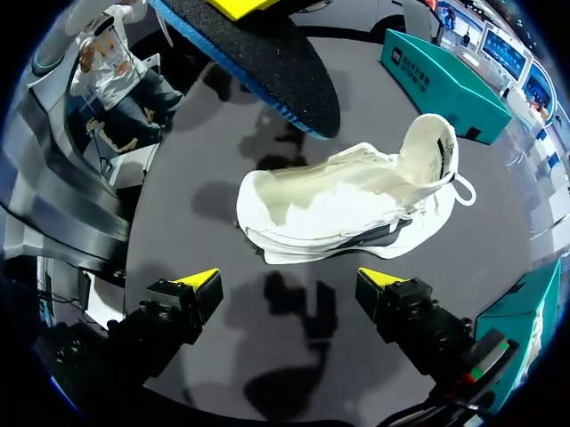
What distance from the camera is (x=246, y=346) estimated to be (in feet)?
0.606

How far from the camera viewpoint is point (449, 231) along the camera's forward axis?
22.3 centimetres

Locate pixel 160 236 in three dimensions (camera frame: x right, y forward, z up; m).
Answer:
(-0.207, 0.251, -0.051)

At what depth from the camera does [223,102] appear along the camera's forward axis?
0.377 m

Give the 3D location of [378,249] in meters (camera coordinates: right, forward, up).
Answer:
(0.108, 0.207, -0.055)

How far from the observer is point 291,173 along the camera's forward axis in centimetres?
17.3

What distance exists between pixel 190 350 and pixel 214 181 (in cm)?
26.6

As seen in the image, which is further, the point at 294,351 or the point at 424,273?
the point at 424,273

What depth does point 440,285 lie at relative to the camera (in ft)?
0.632

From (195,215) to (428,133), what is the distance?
304mm

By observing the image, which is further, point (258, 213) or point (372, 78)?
point (372, 78)

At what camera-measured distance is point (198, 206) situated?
0.268 metres

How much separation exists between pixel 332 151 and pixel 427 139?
0.609 ft

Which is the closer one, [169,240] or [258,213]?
[258,213]

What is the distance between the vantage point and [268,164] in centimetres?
29.2

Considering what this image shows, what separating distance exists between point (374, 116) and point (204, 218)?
369mm

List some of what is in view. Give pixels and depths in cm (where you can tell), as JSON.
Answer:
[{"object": "white shoe", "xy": [346, 209]}, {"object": "dark desk", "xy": [178, 178], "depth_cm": 29.4}]

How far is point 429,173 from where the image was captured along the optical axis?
0.134 meters
